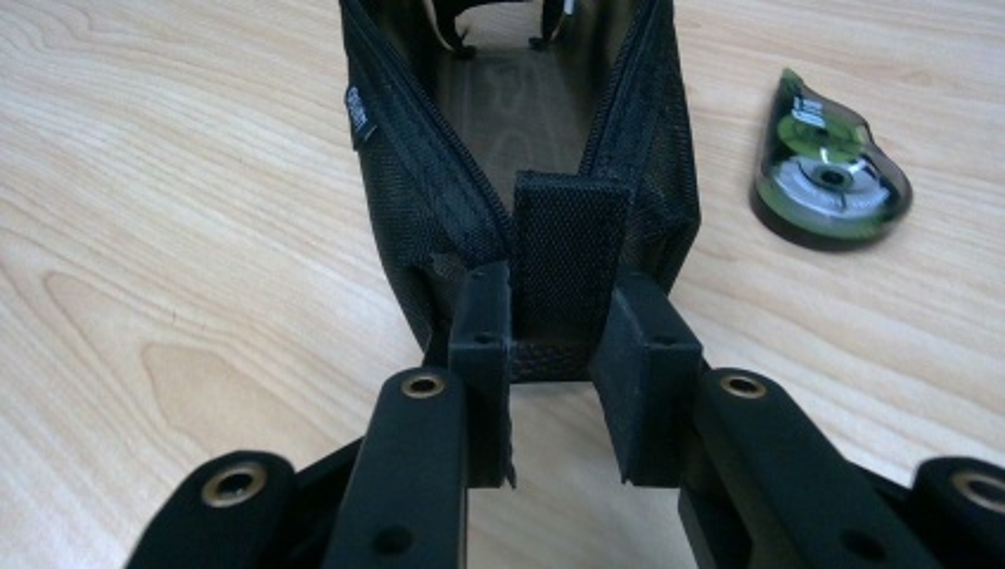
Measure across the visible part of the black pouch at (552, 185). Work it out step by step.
Physical span ≈ 6.8 cm
Opposite edges: (368, 195), (692, 178)
Span in pixels = √((692 − 368)² + (195 − 178)²) = 324 px
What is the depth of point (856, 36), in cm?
26.6
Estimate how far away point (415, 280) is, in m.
0.107
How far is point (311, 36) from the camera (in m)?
0.289
